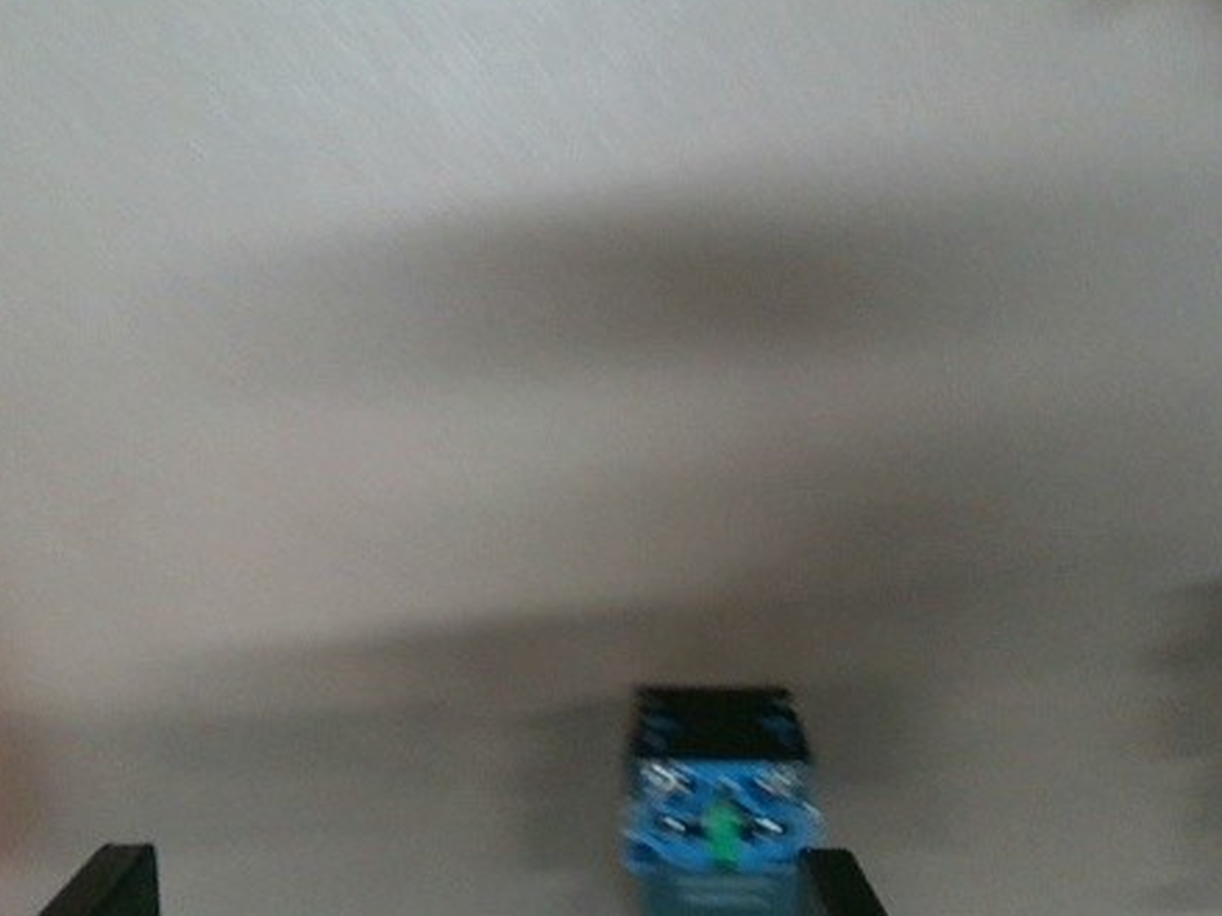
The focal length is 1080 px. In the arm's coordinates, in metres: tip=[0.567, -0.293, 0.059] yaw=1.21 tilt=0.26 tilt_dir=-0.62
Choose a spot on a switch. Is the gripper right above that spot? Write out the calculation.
Switch: pixel (713, 900)
Spot straight below the gripper: (519, 659)
Gap right in the picture ≈ 0.039 m
Gap up in the picture ≈ -0.033 m
Picture right, in the arm's axes = (cos(yaw), sin(yaw)) = (cos(1.21), sin(1.21)) = (0.353, 0.936)
Picture up, in the arm's axes = (-sin(yaw), cos(yaw)) = (-0.936, 0.353)
Move = gap right * picture right + gap up * picture up = 0.039 * (0.353, 0.936) + (-0.033) * (-0.936, 0.353) = (0.045, 0.025) m
Target = tip + move = (0.567, -0.293) + (0.045, 0.025) = (0.612, -0.268) m
Length of the move = sqrt(0.045^2 + 0.025^2) = 0.051 m
Lined up (within 0.02 m)? 0.051 >= 0.02, so no
